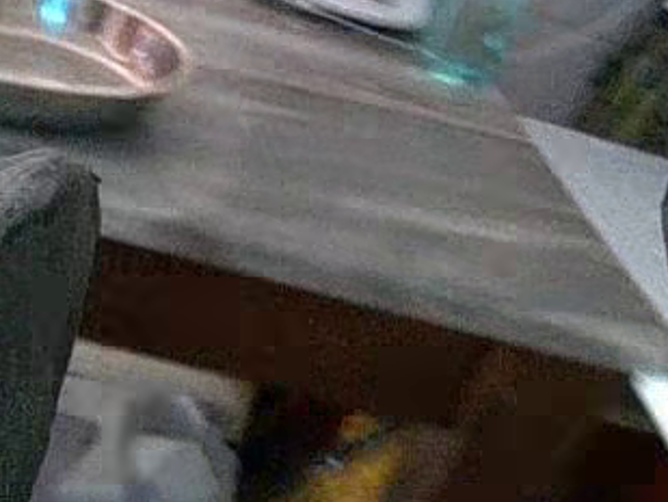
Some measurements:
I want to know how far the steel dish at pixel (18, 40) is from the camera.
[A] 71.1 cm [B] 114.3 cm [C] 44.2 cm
[C]

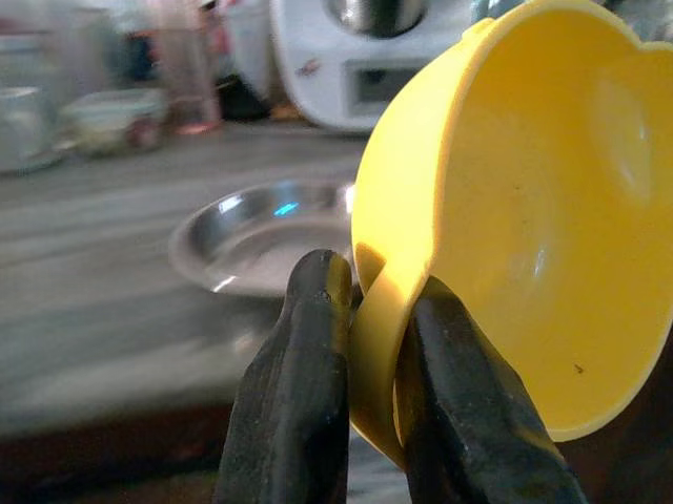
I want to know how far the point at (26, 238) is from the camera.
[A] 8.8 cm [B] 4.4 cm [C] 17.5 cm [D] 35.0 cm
[D]

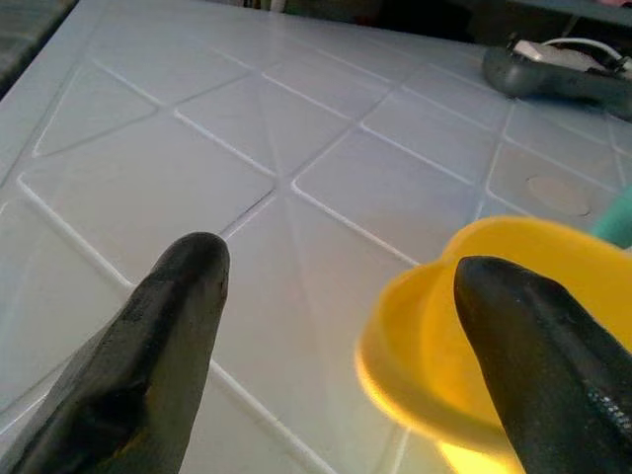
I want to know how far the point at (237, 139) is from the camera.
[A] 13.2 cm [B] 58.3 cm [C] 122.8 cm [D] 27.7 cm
[D]

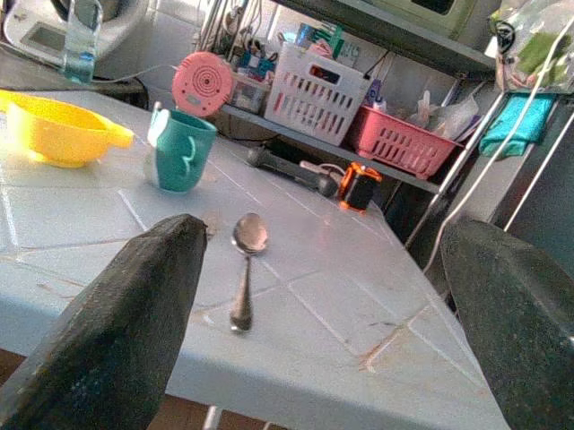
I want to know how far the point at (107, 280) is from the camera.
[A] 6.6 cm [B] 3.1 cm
[A]

